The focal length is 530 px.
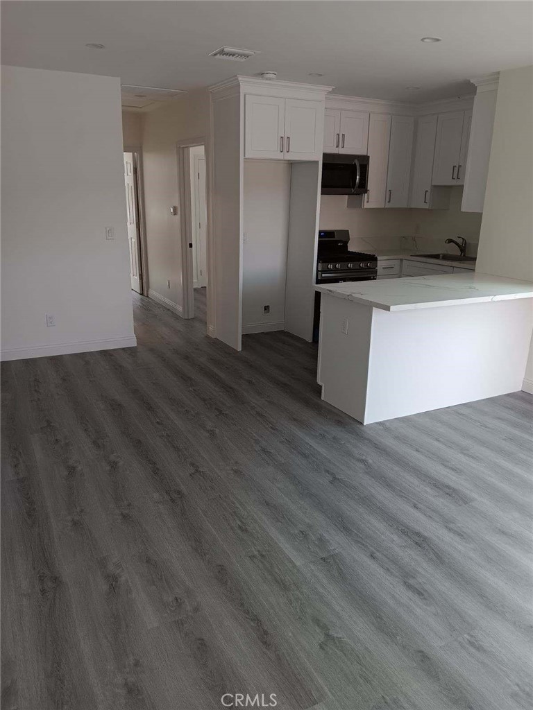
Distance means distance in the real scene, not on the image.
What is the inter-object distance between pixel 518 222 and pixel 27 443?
4.19 metres

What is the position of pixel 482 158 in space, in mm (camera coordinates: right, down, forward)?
(1950, -1775, 4793)

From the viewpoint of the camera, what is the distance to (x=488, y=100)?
4.59m

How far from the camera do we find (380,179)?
626cm

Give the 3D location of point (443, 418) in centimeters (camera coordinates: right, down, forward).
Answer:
(135, 49, 406)

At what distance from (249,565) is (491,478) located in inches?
65.4

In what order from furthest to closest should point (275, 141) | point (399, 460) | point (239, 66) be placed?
point (275, 141) → point (239, 66) → point (399, 460)

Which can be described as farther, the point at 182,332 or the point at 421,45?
the point at 182,332

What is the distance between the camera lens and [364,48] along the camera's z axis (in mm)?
3715

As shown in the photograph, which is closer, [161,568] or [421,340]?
[161,568]

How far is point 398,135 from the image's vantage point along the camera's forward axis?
6.16 metres

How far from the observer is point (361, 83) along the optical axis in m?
4.97

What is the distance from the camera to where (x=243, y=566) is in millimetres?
2439

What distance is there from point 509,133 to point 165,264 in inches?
174

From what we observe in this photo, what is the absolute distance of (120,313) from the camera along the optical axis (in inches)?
217

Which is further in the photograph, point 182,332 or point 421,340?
point 182,332

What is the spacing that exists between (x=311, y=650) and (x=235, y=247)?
4.04 m

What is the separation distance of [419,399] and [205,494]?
1.92 m

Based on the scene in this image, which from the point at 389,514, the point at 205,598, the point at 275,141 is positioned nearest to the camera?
the point at 205,598

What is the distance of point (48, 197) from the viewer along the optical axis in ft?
16.2

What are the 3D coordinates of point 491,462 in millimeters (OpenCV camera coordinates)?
(1442, 689, 3414)

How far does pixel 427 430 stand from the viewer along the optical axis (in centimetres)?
383

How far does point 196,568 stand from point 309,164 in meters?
4.54
